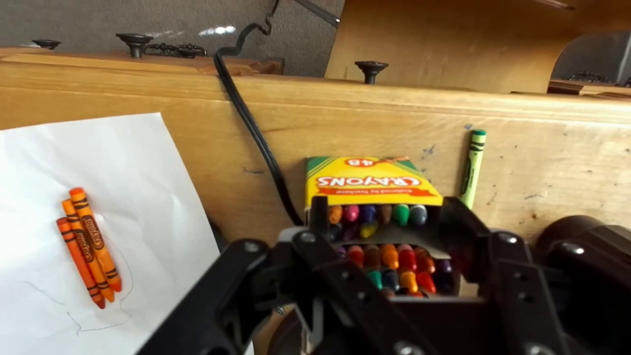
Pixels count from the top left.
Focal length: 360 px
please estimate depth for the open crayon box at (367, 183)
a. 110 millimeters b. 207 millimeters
b. 207 millimeters

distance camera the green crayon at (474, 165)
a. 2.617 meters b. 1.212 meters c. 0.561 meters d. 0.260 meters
d. 0.260 meters

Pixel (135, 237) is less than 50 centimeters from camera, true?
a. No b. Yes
b. Yes

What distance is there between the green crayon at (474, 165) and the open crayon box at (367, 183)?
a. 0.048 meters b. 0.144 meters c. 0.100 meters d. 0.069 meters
c. 0.100 meters

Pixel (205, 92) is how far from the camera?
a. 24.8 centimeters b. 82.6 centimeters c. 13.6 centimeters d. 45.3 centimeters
a. 24.8 centimeters

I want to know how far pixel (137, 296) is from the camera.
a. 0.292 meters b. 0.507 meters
a. 0.292 meters

